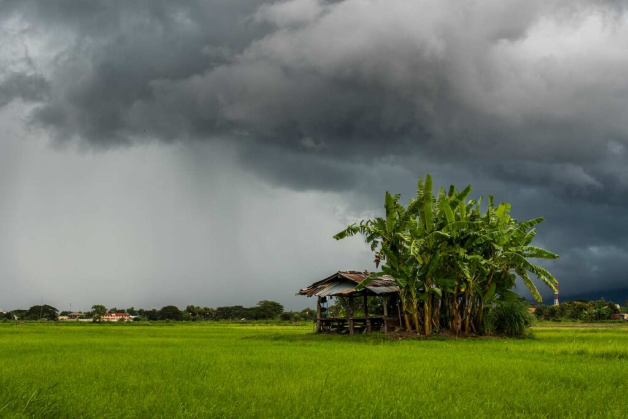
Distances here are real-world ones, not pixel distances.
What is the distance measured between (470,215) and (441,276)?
312 centimetres

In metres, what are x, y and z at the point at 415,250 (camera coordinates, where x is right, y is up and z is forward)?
(3.85, -1.56, 18.80)

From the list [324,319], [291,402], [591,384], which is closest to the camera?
[291,402]

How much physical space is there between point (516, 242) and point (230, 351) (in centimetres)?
1352

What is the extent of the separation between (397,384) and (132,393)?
3.73 meters

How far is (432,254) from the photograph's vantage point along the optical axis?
798 inches

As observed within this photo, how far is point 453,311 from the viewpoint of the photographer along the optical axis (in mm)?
21000

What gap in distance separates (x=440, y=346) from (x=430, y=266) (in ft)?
15.0

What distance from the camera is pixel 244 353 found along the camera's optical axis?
1266cm

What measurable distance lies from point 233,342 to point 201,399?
1230 centimetres

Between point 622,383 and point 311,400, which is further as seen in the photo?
point 622,383

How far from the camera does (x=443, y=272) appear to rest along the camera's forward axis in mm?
20672

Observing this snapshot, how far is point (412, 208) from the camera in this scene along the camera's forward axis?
67.4 feet

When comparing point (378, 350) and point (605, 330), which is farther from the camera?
point (605, 330)

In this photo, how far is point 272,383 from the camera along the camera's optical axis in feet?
24.3

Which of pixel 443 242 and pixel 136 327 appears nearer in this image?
pixel 443 242

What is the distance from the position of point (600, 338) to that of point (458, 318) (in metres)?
5.38

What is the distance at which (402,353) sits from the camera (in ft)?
41.1

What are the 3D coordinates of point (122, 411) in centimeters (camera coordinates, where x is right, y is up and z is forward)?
(-207, -218, 534)

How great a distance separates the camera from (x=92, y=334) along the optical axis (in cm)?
2720

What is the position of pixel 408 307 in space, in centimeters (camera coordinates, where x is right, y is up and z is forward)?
(403, -414, 2105)

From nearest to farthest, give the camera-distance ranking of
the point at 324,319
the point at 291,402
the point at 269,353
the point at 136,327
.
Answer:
the point at 291,402, the point at 269,353, the point at 324,319, the point at 136,327

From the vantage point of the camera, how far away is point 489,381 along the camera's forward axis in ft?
25.9
